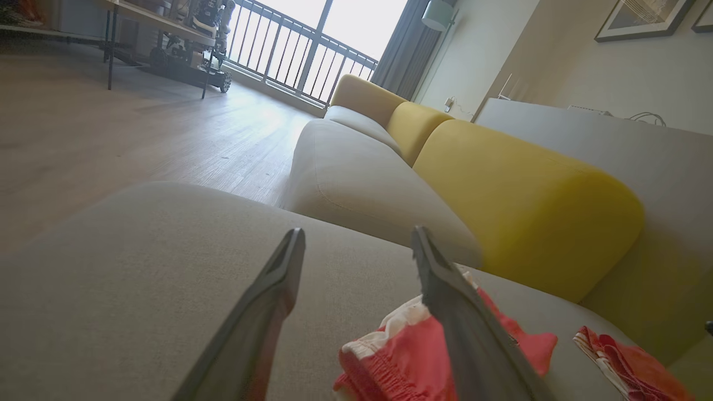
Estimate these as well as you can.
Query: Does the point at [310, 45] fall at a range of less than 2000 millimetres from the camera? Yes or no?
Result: no
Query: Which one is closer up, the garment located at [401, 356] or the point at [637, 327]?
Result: the garment located at [401, 356]
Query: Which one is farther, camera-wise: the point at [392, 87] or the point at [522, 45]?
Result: the point at [392, 87]
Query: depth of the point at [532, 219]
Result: 737 millimetres
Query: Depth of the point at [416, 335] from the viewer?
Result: 231 millimetres
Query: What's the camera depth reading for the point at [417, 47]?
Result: 2990 millimetres
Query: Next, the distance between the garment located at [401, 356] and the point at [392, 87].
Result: 3206 millimetres
